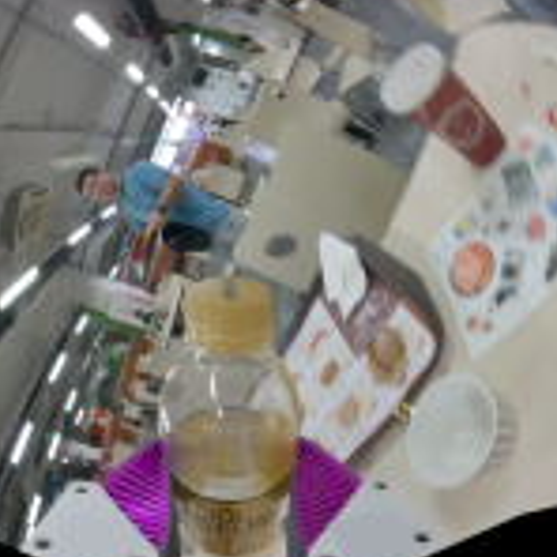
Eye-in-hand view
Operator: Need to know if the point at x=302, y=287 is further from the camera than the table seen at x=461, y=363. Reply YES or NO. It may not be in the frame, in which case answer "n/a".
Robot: YES.
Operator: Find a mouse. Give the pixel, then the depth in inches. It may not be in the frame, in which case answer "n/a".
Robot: n/a
